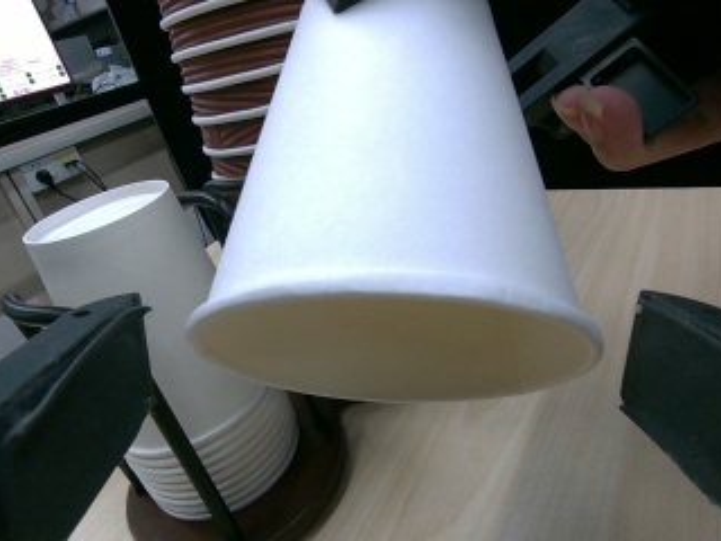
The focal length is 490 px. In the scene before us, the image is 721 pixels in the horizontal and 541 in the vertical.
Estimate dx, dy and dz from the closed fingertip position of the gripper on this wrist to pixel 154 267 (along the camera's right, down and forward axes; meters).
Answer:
(-0.078, -0.009, 0.053)

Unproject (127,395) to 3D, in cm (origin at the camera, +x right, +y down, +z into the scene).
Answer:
(-3.8, 2.0, 7.8)

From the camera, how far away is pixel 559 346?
0.082 meters

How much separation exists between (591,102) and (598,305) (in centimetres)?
18.4

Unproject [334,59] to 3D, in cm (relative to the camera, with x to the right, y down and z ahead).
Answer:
(-0.5, -4.2, 9.8)

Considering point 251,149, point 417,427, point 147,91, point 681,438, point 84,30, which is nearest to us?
point 681,438

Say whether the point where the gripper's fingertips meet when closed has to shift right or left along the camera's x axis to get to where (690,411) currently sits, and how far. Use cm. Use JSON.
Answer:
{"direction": "right", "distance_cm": 4.3}

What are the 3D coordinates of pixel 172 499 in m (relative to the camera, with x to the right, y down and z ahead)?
(-0.079, 0.096, 0.203)

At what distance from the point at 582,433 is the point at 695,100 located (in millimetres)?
146

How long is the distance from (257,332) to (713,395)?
0.229ft

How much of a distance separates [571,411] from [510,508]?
6.0 cm

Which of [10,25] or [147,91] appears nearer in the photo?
[147,91]

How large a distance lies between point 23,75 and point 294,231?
197.1 centimetres

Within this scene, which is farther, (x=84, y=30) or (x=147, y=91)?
(x=84, y=30)

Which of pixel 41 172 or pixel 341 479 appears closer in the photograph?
pixel 341 479

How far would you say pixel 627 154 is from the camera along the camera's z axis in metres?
0.143

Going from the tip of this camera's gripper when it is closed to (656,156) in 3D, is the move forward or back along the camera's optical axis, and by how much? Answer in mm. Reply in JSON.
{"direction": "forward", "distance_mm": 33}

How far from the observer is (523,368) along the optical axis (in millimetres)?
93

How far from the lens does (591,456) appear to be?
207 millimetres

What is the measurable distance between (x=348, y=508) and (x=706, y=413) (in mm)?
172

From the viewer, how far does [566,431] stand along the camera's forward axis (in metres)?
0.221

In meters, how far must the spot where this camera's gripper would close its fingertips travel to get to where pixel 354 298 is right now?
0.046

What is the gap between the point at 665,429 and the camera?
79 millimetres

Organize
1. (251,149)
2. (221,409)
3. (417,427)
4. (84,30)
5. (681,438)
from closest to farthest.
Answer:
(681,438), (221,409), (251,149), (417,427), (84,30)

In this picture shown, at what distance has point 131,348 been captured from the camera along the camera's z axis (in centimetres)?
8.0

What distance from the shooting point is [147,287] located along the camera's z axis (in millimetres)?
166

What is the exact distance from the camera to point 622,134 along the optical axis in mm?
138
